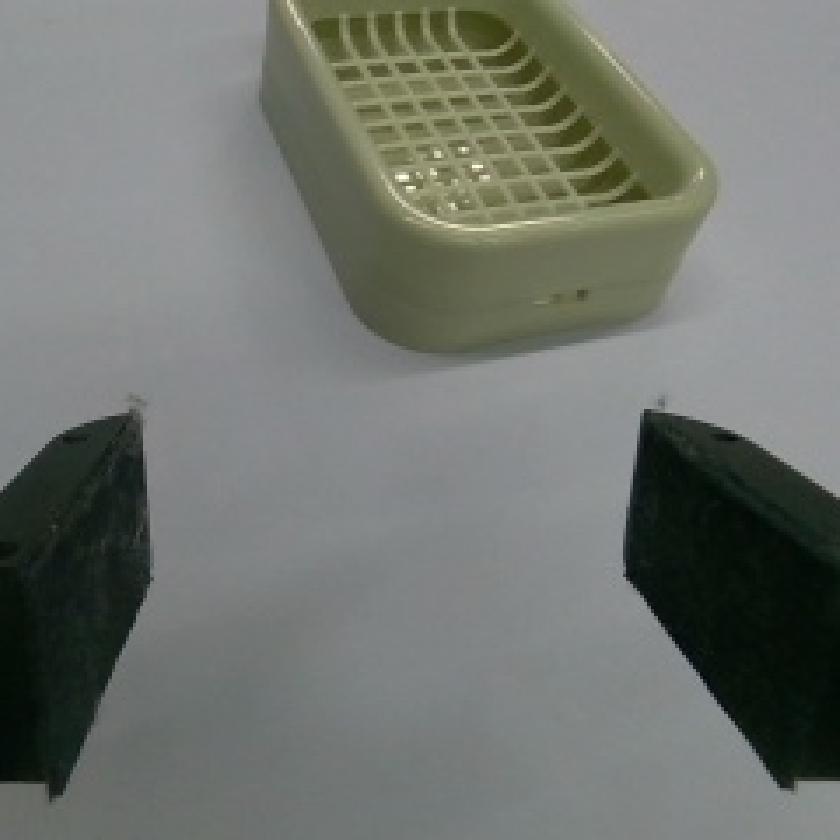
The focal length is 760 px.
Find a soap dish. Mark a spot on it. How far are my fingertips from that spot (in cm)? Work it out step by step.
Where the fingertips would meet: at (380, 463), depth ≈ 11.2 cm
Soap dish: at (509, 183), depth ≈ 19.0 cm
Ahead = object depth - fingertip depth = 19.0 - 11.2 = 7.8 cm
Right of the fingertips ≈ 4.0 cm
Down from the fingertips ≈ -6.6 cm
Total distance = √(ahead² + right² + down²) = √(7.8² + 4.0² + (-6.6)²) = 11.0 cm
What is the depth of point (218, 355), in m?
0.17
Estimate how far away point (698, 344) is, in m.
0.18
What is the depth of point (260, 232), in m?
0.20
